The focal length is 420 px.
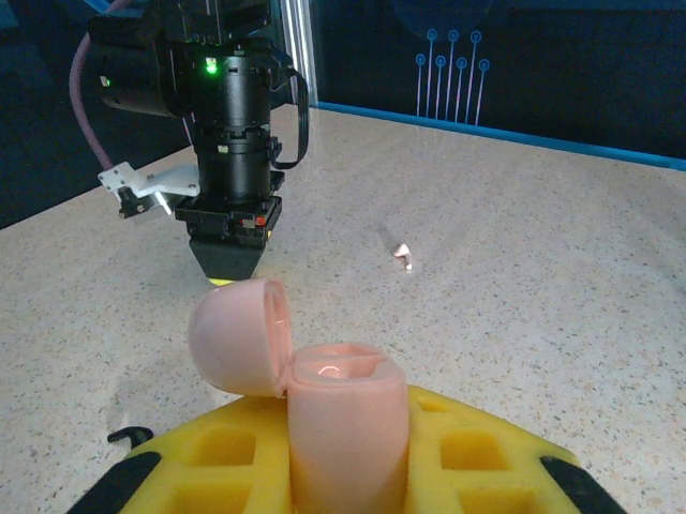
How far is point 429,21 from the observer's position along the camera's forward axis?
661mm

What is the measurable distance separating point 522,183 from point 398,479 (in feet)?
1.702

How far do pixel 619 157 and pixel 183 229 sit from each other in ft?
1.928

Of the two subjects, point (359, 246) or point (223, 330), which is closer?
point (223, 330)

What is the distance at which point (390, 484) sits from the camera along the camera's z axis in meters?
0.062

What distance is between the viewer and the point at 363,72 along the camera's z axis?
0.778 meters

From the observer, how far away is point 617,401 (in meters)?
0.273

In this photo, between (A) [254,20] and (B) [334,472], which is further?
(A) [254,20]

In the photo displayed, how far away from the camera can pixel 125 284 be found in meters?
0.410

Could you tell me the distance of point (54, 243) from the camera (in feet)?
1.574

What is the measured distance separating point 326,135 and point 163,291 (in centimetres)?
40.2

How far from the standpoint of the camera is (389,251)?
42.5 centimetres

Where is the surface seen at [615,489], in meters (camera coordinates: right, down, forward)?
(0.153, 0.131, 0.231)

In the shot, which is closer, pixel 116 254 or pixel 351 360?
pixel 351 360

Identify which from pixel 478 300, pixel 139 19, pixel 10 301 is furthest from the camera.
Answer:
pixel 10 301

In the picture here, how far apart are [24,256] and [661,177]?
29.67 inches

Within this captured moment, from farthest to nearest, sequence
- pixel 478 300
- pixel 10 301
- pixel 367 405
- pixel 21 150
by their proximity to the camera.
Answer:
pixel 21 150
pixel 10 301
pixel 478 300
pixel 367 405

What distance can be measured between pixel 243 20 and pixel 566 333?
32.3cm

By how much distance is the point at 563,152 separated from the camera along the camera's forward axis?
57.9 centimetres

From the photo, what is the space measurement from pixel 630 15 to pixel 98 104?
0.702m

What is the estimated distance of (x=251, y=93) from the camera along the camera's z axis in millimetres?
288

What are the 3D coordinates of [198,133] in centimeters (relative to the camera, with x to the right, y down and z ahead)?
(-10.5, -9.0, 30.3)

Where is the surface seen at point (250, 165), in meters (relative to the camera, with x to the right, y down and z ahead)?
(-0.070, -0.068, 0.313)
